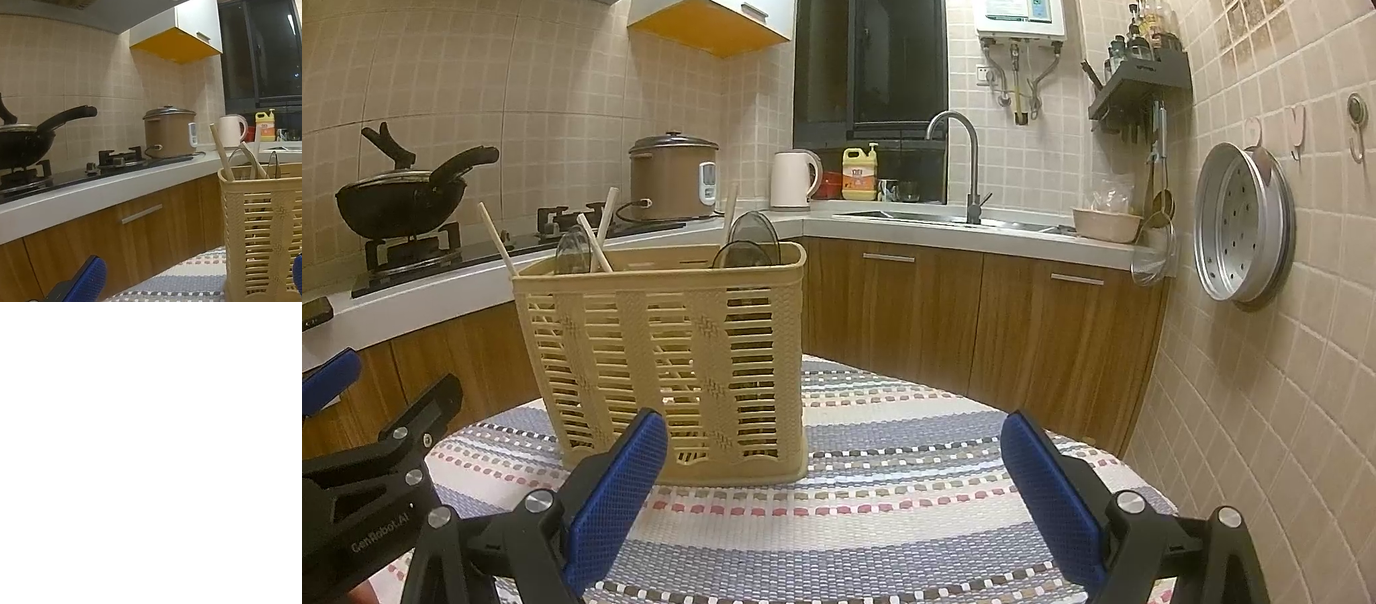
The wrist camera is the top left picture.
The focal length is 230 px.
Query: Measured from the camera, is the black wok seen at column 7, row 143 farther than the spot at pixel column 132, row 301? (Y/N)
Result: Y.
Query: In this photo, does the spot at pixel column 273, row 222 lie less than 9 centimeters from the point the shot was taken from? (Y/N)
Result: N.
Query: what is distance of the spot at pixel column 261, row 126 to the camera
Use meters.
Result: 1.599 meters.
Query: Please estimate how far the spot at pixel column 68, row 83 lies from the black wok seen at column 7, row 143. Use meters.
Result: 0.631 meters.
